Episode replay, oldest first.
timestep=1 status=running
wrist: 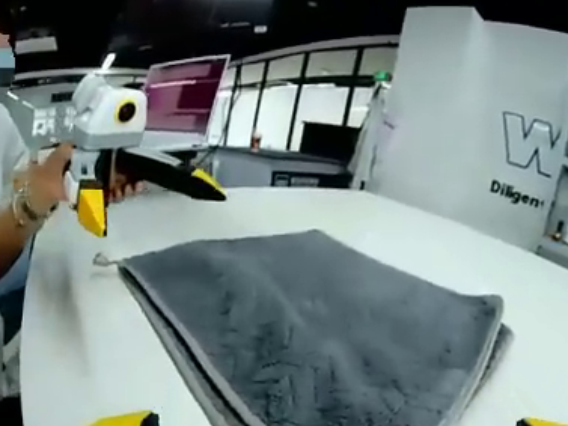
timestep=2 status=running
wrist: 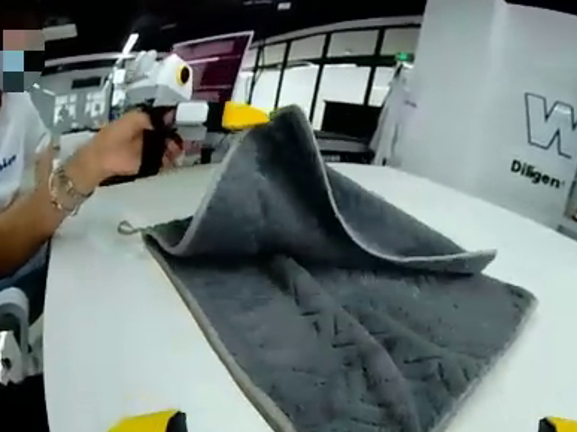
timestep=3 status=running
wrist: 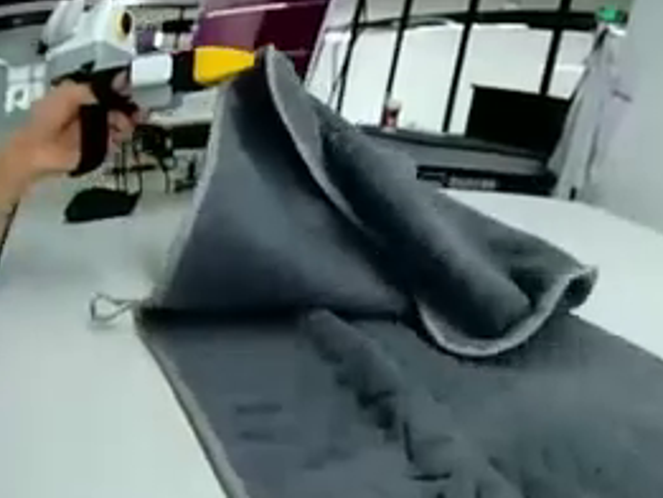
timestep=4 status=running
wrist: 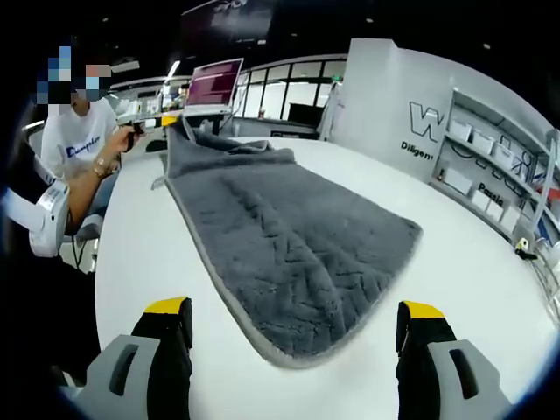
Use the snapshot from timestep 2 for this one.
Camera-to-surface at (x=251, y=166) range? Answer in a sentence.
From the lens, the surface at (x=251, y=166) is about 30.1 cm away.
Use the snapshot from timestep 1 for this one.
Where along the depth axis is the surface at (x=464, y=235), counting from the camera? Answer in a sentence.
The surface at (x=464, y=235) has a depth from the camera of 84.1 cm.
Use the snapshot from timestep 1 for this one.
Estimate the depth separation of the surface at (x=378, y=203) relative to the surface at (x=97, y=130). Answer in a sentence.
The offset in depth of the surface at (x=378, y=203) relative to the surface at (x=97, y=130) is 80.4 cm.
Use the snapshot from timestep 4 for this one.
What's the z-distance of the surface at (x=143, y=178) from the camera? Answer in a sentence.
The range from the camera to the surface at (x=143, y=178) is 29.2 cm.
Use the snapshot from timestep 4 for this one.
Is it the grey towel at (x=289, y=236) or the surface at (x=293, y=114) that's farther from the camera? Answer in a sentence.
In terms of distance to the camera, between the grey towel at (x=289, y=236) and the surface at (x=293, y=114) the larger belongs to the surface at (x=293, y=114).
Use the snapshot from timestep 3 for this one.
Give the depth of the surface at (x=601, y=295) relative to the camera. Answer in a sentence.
The depth of the surface at (x=601, y=295) is 49.1 cm.
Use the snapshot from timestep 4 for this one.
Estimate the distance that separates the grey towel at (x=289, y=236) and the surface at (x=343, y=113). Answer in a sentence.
The surface at (x=343, y=113) lies at a distance from the grey towel at (x=289, y=236) of about 284.0 cm.
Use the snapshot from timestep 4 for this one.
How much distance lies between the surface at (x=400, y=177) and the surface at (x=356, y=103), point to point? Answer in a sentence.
The segment joining the surface at (x=400, y=177) and the surface at (x=356, y=103) has a length of 219.8 cm.
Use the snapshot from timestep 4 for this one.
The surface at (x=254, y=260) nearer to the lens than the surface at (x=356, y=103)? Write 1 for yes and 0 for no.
1
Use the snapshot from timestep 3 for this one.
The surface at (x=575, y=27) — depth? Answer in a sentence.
The estimated depth of the surface at (x=575, y=27) from the camera is 348.5 cm.
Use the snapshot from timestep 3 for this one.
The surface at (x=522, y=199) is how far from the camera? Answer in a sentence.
From the look of it, the surface at (x=522, y=199) is 109.6 cm from the camera.
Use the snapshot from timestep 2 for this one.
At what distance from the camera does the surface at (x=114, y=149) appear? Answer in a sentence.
The z-distance from the camera to the surface at (x=114, y=149) is 31.9 cm.
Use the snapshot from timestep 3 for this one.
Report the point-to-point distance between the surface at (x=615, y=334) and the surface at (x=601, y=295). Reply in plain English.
Straight-line distance, the surface at (x=615, y=334) to the surface at (x=601, y=295): 10.6 cm.
